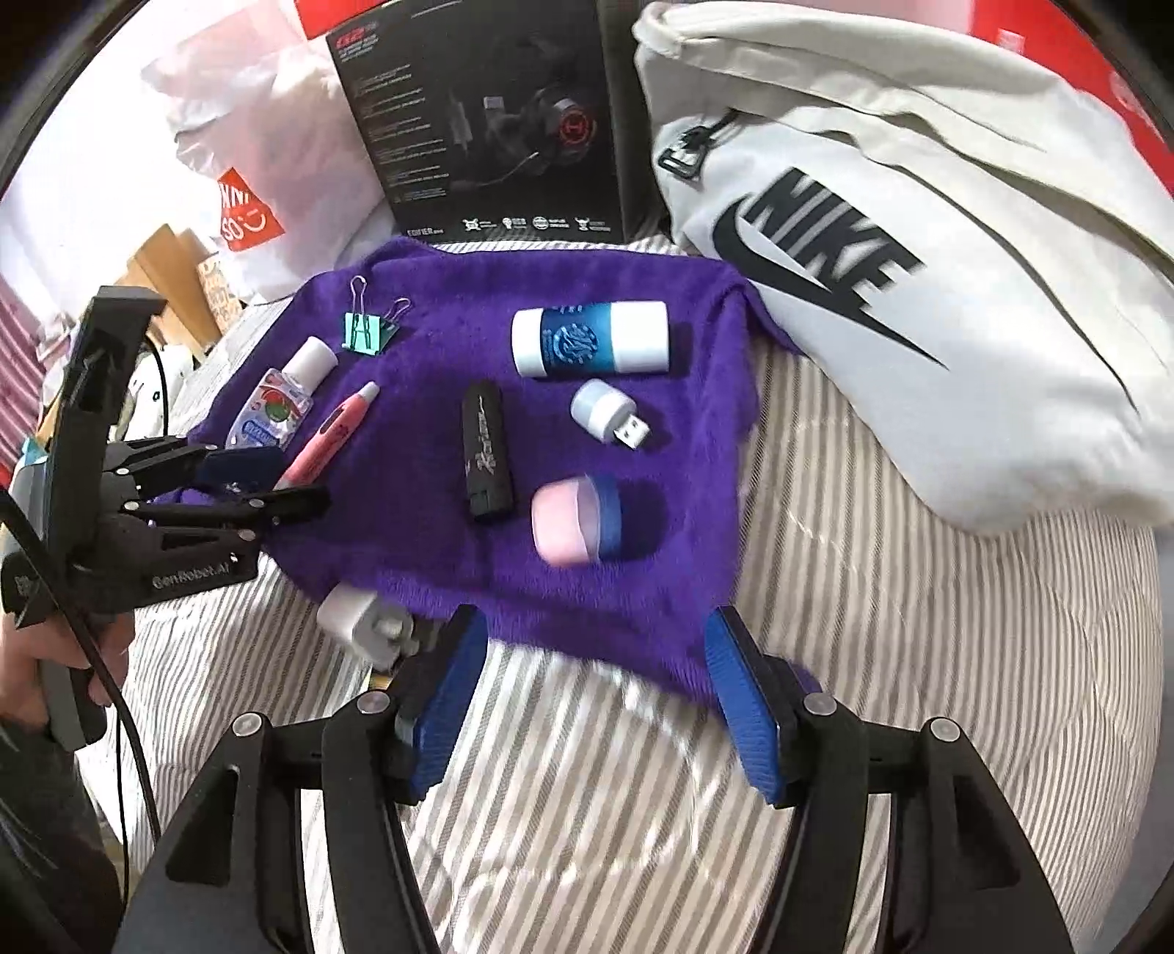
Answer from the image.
- Does the width of the white charger @ (601, 409) exceed 40 millimetres? Return a boolean.
- False
- Of the two, the black headset box @ (491, 127) and the white charger @ (601, 409), which is closest to the camera?
- The white charger
- Guess the length of the white charger @ (601, 409). No need to be exact.
- 36 millimetres
